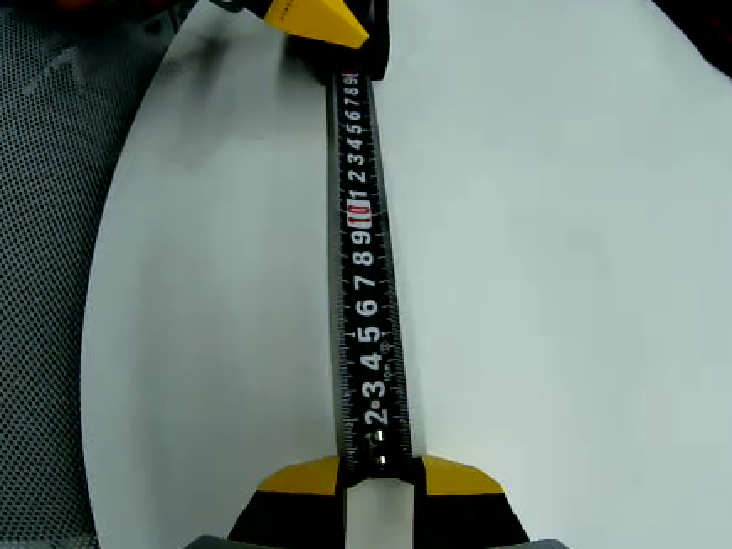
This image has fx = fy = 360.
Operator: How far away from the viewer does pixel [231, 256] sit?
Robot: The camera is 0.158 meters from pixel [231, 256].
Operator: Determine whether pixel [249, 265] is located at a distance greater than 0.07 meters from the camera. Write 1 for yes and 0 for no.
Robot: 1
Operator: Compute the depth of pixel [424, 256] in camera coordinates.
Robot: It's roughly 0.151 meters from the lens.
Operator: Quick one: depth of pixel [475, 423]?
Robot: 0.127 meters.
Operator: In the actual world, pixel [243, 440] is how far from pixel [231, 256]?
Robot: I'd say 0.082 meters.
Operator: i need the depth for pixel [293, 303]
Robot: About 0.148 meters.
